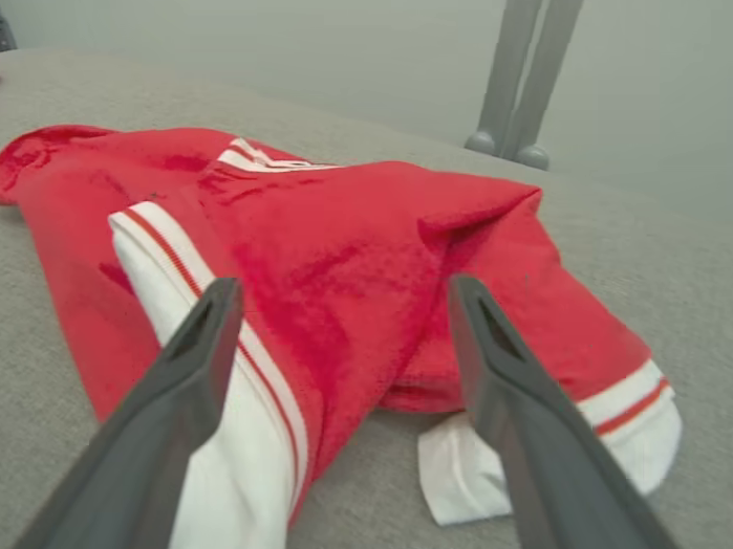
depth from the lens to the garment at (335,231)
The garment at (335,231) sits 20.5 centimeters from the camera.

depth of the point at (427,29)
The point at (427,29) sits 63.2 centimeters from the camera.

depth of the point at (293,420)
The point at (293,420) sits 17.0 centimeters from the camera.

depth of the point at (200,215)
The point at (200,215) sits 19.5 centimeters from the camera.

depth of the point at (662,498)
The point at (662,498) sits 21.0 centimeters from the camera.

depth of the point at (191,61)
The point at (191,61) sits 80.4 centimeters from the camera.

